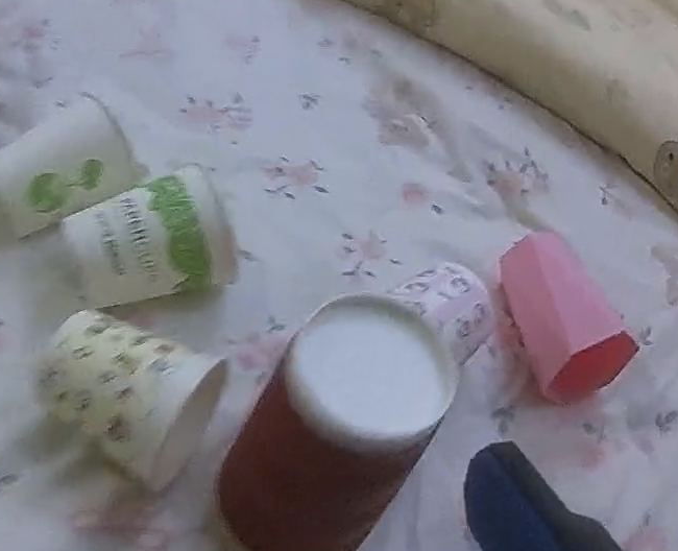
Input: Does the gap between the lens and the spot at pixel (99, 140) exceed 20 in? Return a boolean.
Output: false
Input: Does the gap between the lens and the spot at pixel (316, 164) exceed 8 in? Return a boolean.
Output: true
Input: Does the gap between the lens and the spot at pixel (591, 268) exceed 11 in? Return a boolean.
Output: true
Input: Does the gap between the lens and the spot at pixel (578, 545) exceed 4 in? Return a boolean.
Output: false
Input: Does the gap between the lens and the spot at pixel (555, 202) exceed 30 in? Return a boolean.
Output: false
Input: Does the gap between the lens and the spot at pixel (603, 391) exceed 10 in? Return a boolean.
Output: true
